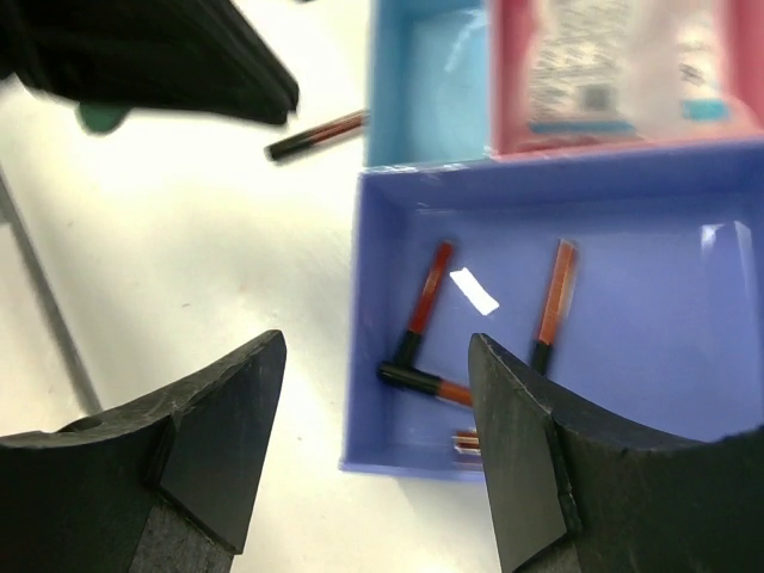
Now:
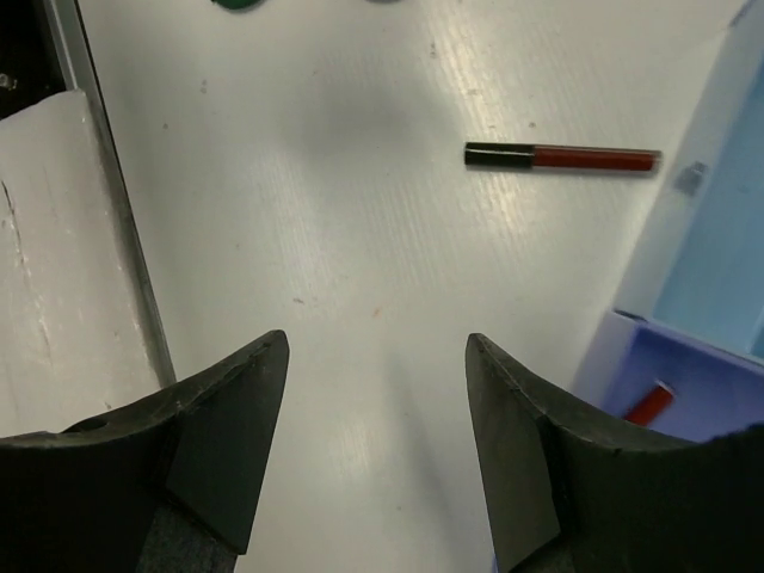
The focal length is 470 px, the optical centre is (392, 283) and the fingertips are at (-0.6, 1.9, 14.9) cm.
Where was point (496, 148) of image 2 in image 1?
[288, 143]
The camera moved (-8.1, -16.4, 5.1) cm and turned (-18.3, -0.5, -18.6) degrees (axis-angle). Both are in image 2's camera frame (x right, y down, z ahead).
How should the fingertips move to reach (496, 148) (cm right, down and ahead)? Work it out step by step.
In image 1: (288, 143)
Lens distortion: small
Without the rotation = (288, 143) rotated by (18.3, 0.5, 18.6) degrees = (360, -74)
Parallax in y = -74 − 148 = -222 px
Pixels from centre = -74 − 283 = -357 px
Depth = (focal length × move down − pixels from centre × move ahead) / parallax = (470 × (-16.4) − (-357) × 5.1) / (-222) = (-7708 − (-1820.7)) / (-222) = -5887.3 / (-222) = 26.5 cm
Right of the camera = (x − centre x) × depth / focal length = (496 − 392) × 26.5 / 470 = 5.9 cm
Down from the camera = (y − centre y) × depth / focal length = (148 − 283) × 26.5 / 470 = -7.6 cm
From the fingertips = (right, down, depth) − fingertips = (5.9, -7.6, 26.5) − (-0.6, 1.9, 14.9) = (6.5, -9.5, 11.6) cm
Is that point where the fingertips would close? no
